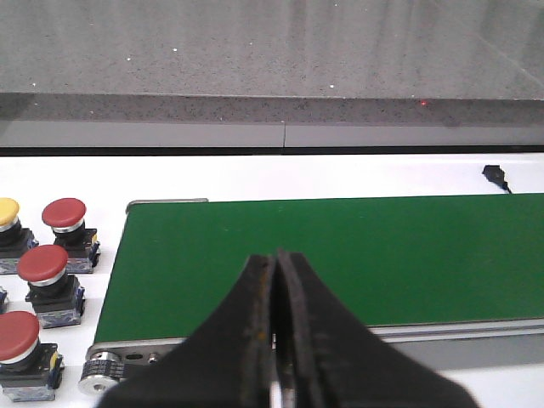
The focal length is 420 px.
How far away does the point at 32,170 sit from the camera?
1.831 ft

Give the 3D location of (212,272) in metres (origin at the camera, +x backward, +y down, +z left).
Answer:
(-0.351, 0.073, 0.050)

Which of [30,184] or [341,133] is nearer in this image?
[30,184]

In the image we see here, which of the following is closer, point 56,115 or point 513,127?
point 56,115

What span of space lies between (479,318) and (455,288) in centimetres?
2.9

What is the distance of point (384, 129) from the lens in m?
0.606

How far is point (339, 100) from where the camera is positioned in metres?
0.560

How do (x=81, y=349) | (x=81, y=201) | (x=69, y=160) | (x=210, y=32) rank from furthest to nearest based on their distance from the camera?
1. (x=210, y=32)
2. (x=69, y=160)
3. (x=81, y=201)
4. (x=81, y=349)

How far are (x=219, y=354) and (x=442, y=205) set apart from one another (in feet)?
1.344

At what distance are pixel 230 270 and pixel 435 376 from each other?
302mm

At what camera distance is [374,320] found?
32.1 centimetres

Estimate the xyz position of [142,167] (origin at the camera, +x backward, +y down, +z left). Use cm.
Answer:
(-57.3, -2.4, 17.9)

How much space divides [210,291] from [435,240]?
0.213 meters

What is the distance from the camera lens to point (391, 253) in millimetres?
376

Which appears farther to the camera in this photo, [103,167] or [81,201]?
[103,167]

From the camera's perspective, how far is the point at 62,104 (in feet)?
1.772

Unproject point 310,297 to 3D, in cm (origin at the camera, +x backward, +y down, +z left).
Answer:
(-8.8, 2.4, -0.8)

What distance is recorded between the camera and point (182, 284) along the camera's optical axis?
1.115 feet

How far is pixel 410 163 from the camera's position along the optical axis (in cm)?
61.0

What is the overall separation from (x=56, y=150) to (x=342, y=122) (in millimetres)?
403

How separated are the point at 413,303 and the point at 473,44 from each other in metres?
0.586

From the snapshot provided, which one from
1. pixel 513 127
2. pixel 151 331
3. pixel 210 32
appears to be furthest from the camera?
pixel 210 32

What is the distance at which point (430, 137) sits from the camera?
622mm
